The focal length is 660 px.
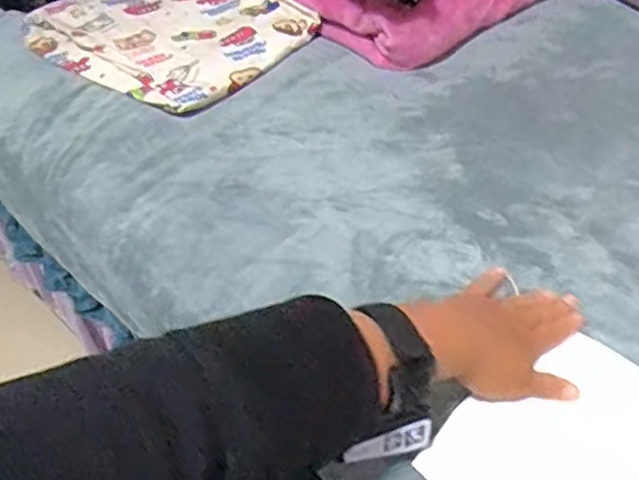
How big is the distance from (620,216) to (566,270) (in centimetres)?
8.7

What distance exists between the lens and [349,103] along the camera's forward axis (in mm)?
740

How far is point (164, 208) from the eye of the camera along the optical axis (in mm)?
637

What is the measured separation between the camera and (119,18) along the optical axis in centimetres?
84.4

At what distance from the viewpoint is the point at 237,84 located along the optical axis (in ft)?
2.488

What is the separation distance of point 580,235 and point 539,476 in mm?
231

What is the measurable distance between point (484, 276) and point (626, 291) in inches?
4.54

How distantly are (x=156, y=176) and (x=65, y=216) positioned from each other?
110 millimetres

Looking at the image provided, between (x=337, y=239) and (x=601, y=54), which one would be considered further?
(x=601, y=54)

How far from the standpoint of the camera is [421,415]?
452 mm

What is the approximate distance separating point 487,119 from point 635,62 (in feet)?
0.697

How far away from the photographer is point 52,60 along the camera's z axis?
31.59 inches

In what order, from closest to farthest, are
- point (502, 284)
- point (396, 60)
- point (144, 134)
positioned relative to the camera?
point (502, 284)
point (144, 134)
point (396, 60)

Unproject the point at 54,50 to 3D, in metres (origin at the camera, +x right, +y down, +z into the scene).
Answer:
(-0.336, -0.241, 0.805)

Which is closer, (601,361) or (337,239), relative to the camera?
(601,361)

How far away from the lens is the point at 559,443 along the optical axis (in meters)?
0.482

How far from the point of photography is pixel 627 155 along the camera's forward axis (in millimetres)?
679

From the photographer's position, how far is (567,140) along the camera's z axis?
2.277 ft

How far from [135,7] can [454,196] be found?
51.4 centimetres

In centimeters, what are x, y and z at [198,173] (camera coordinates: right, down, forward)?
(-12.2, -6.8, 66.0)

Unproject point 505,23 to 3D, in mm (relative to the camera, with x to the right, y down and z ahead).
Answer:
(235, -276, 846)

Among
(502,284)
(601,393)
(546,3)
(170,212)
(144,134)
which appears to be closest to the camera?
(601,393)
